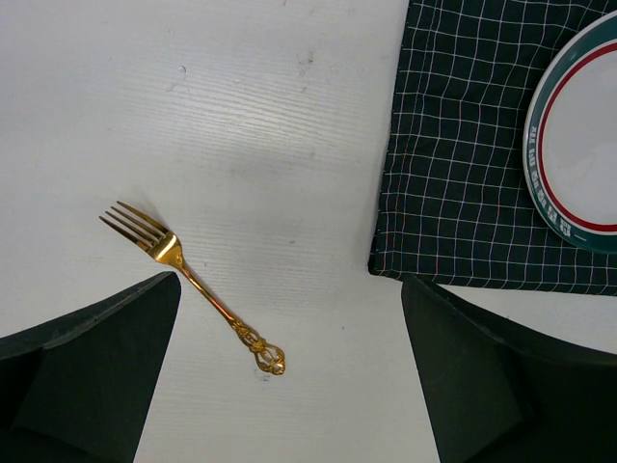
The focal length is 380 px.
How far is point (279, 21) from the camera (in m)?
0.280
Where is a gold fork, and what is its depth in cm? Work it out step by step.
Location: (142, 231)
Edge pixels: (117, 207), (285, 364)
Size in the image = √((285 - 117)² + (364 - 207)²) = 230 px
Actual size ≈ 19.6 cm
Distance = focal length · actual size / size in the image = 380 · 19.6 / 230 = 32.4 cm
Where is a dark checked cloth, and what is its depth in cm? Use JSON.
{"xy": [459, 222], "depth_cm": 32.4}
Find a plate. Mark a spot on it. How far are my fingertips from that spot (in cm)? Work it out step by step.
Where the fingertips would meet: pixel (290, 280), depth ≈ 14.9 cm
Plate: pixel (571, 124), depth ≈ 31.1 cm
Forward = object depth - fingertip depth = 31.1 - 14.9 = 16.2 cm
Right of the fingertips ≈ 22.9 cm
Down from the fingertips ≈ -11.1 cm
Distance = √(forward² + right² + down²) = √(16.2² + 22.9² + (-11.1)²) = 30.2 cm
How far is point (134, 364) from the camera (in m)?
0.110
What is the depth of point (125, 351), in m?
0.104
